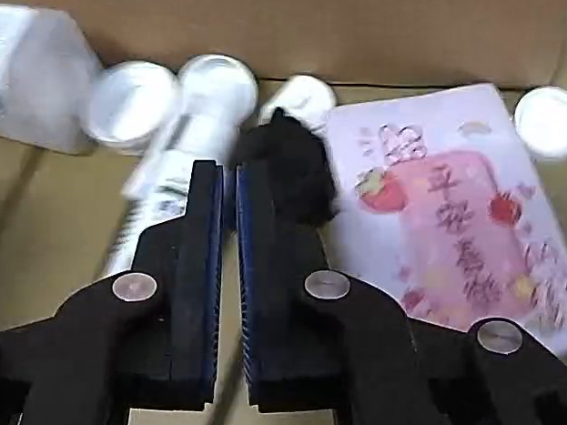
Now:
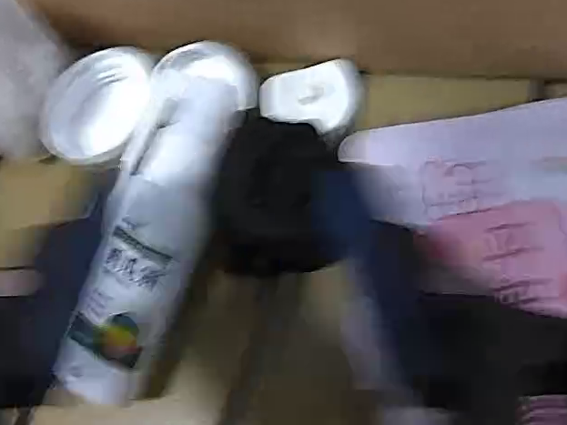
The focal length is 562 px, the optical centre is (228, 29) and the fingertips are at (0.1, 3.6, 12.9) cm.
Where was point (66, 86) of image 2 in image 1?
[102, 91]
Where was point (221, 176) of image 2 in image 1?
[239, 146]
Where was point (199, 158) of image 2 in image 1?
[222, 134]
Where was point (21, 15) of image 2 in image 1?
[72, 34]
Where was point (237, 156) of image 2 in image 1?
[252, 136]
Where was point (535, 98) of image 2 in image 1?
[465, 90]
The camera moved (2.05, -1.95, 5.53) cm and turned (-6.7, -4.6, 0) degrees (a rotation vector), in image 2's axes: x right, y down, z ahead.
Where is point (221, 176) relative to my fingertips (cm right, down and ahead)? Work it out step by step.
Same point in image 1: (239, 146)
Lens distortion: small
Without the rotation = (239, 146) rotated by (6.7, 4.6, 0) degrees = (284, 79)
Shift in y = 79 − 176 = -97 px
Pixels from centre = 79 − 29 = 50 px
Depth = (focal length × move down − pixels from centre × move ahead) ÷ shift = (562 × (-1.95) − 50 × 5.53) ÷ (-97) = (-1095.9 − 276.5) ÷ (-97) = -1372.4 ÷ (-97) = 14.1 cm
Right of the camera = (x − centre x) × depth ÷ focal length = (221 − 228) × 14.1 ÷ 562 = -0.2 cm
Down from the camera = (y − centre y) × depth ÷ focal length = (176 − 29) × 14.1 ÷ 562 = 3.7 cm
From the fingertips = (right, down, depth) − fingertips = (-0.2, 3.7, 14.1) − (0.1, 3.6, 12.9) = (-0.3, 0.1, 1.2) cm
Between the fingers? maybe
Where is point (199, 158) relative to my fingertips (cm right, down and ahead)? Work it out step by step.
Same point in image 1: (222, 134)
Lens distortion: small
Without the rotation = (222, 134) rotated by (6.7, 4.6, 0) degrees = (267, 67)
Shift in y = 67 − 158 = -91 px
Pixels from centre = 67 − 29 = 38 px
Depth = (focal length × move down − pixels from centre × move ahead) ÷ shift = (562 × (-1.95) − 38 × 5.53) ÷ (-91) = (-1095.9 − 210.14) ÷ (-91) = -1306.04 ÷ (-91) = 14.4 cm
Right of the camera = (x − centre x) × depth ÷ focal length = (199 − 228) × 14.4 ÷ 562 = -0.7 cm
Down from the camera = (y − centre y) × depth ÷ focal length = (158 − 29) × 14.4 ÷ 562 = 3.3 cm
From the fingertips = (right, down, depth) − fingertips = (-0.7, 3.3, 14.4) − (0.1, 3.6, 12.9) = (-0.8, -0.3, 1.5) cm
Between the fingers? no
